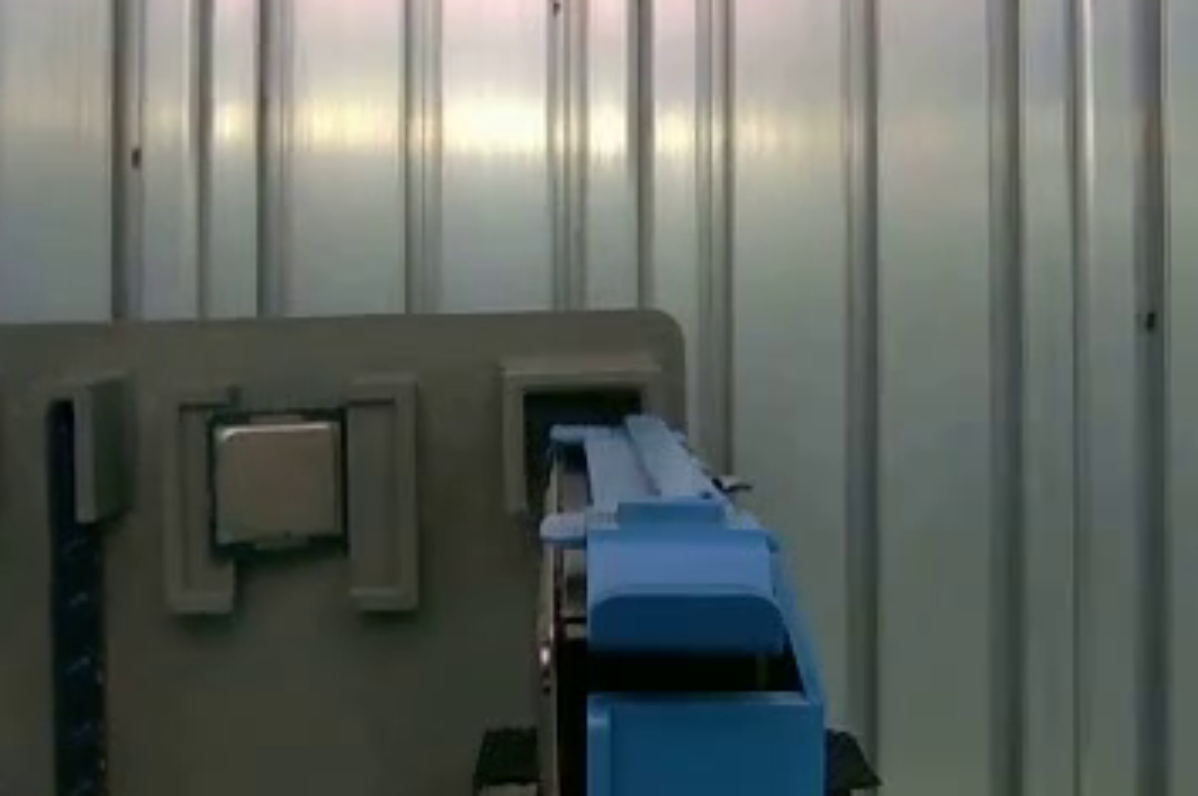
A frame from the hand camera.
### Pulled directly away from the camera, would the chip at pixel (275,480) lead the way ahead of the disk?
yes

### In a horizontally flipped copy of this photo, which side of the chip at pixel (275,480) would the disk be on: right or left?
left

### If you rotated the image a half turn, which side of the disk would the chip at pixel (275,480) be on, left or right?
right

